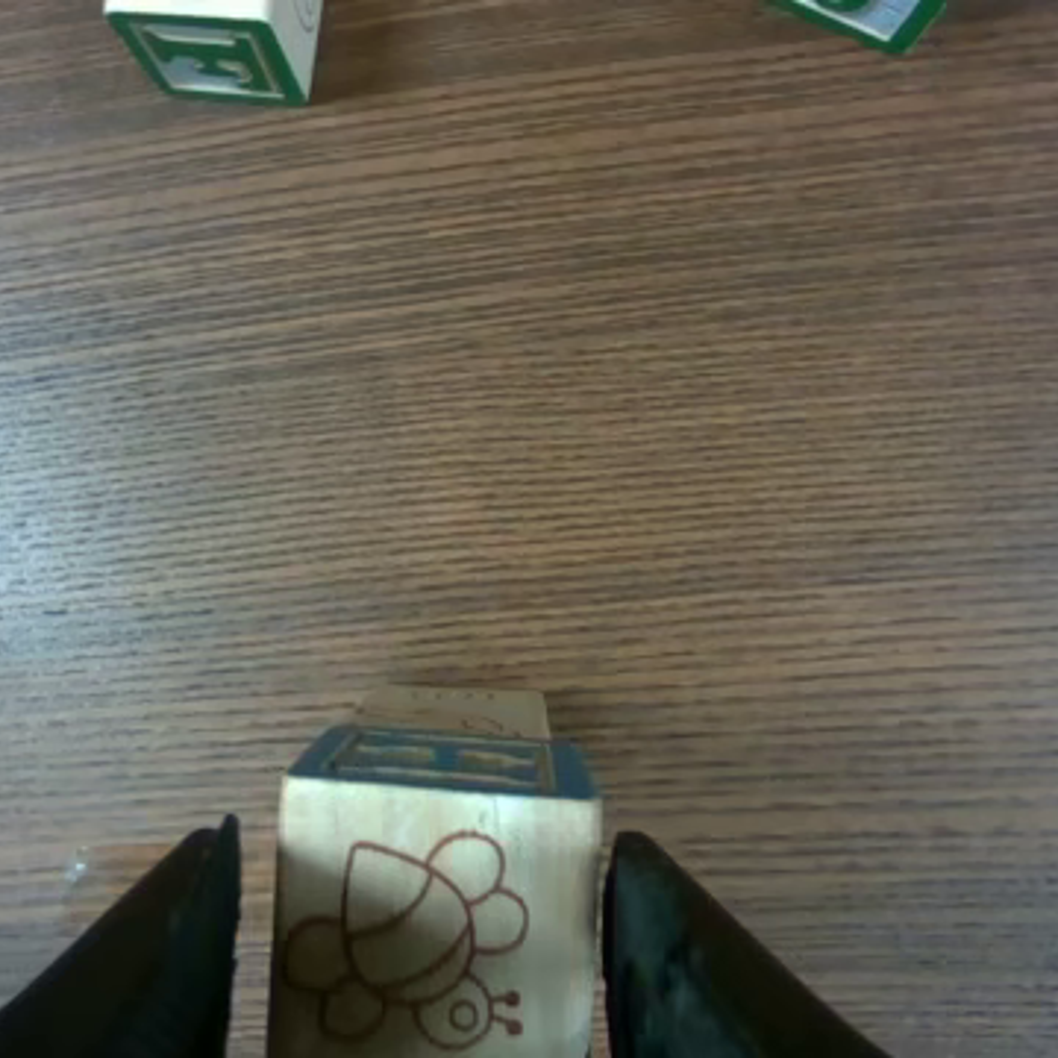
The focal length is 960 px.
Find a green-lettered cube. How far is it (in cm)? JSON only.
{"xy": [224, 48], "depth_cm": 17.1}
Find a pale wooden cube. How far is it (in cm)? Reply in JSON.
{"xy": [439, 821], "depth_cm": 8.7}
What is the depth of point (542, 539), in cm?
18.0
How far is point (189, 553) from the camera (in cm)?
18.7
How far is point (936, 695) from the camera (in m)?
0.17
